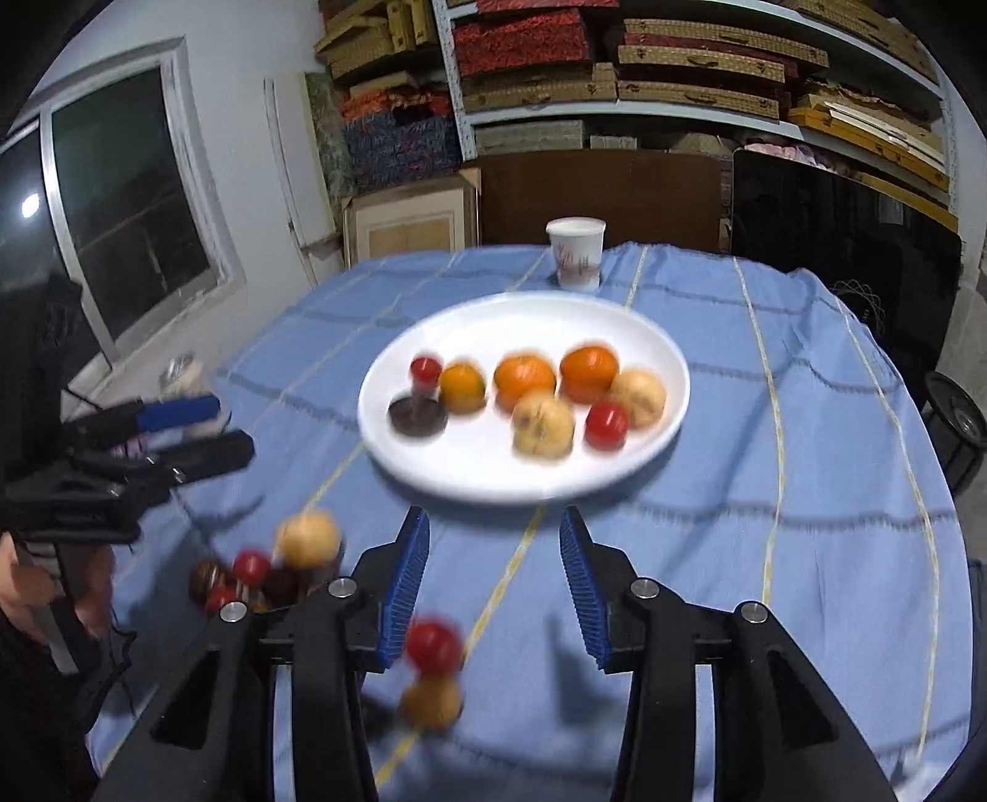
Is the red tomato seen at (608, 424) too wide to fit in a gripper that opens to 1 cm? Yep
Which way in the image, up or down, should the robot move the red tomato seen at (608, 424) to put it at the paper cup? up
compared to the red tomato seen at (608, 424), is the paper cup farther from or closer to the camera? farther
